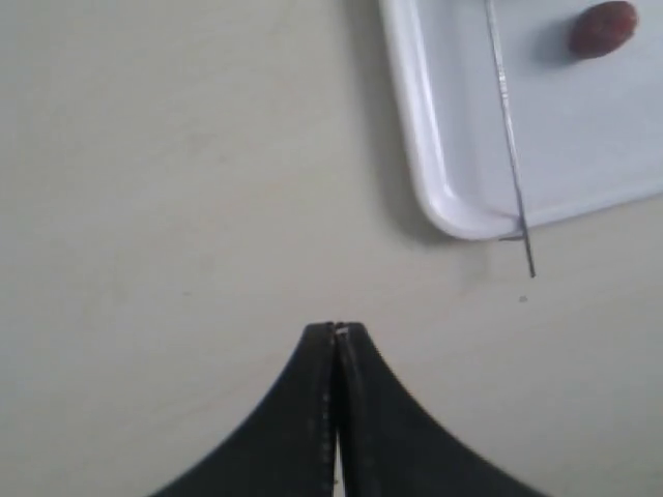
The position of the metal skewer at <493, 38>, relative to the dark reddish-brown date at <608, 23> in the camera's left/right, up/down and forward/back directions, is 1.8in to the left, 0.0in down and 0.7in forward.
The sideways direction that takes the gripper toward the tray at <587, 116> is right.
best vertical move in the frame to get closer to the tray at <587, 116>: up
